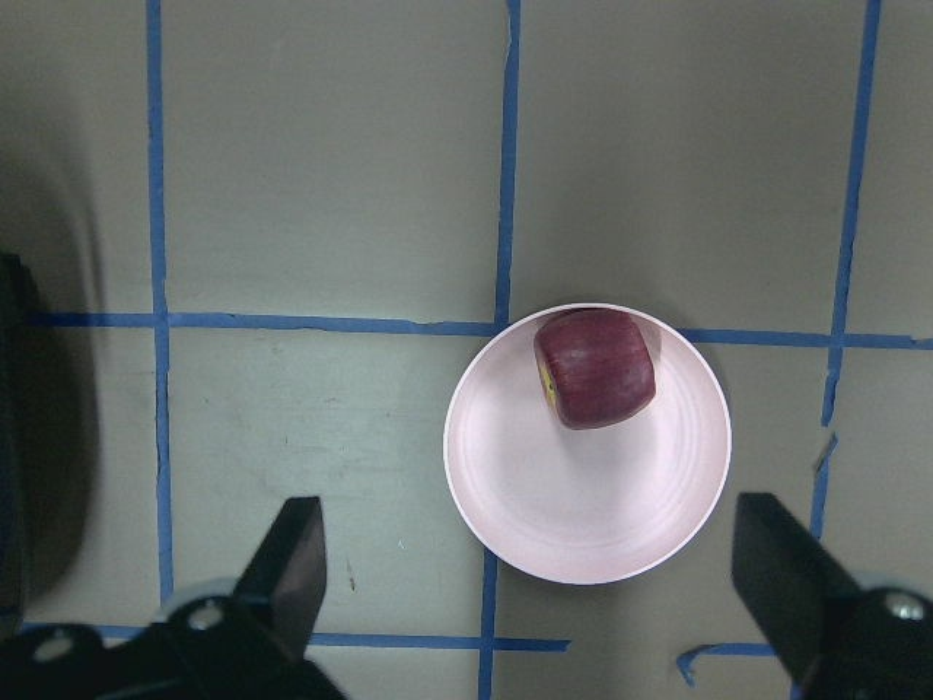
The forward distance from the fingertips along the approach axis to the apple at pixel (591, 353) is 10 inches.
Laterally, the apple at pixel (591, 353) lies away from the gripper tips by 2 inches right.
